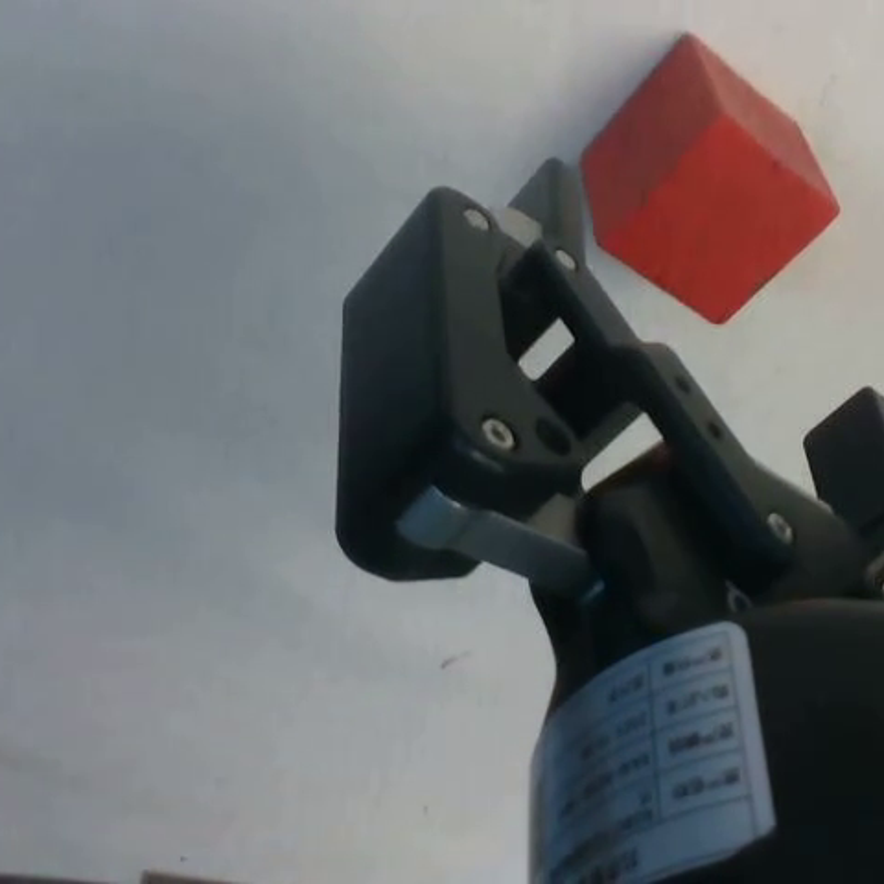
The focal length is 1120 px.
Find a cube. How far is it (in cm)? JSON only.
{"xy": [704, 183], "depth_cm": 29.4}
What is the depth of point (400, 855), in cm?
61.2
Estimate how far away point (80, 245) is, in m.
0.349
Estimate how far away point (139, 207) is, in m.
0.343
